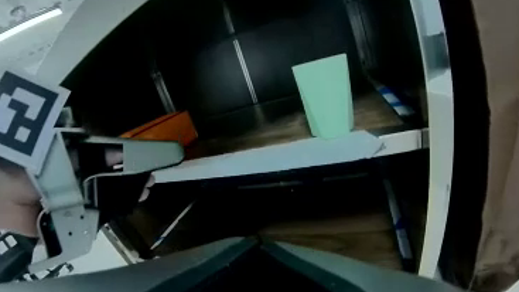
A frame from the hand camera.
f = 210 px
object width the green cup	0.06 m.
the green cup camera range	0.23 m.
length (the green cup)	0.09 m.
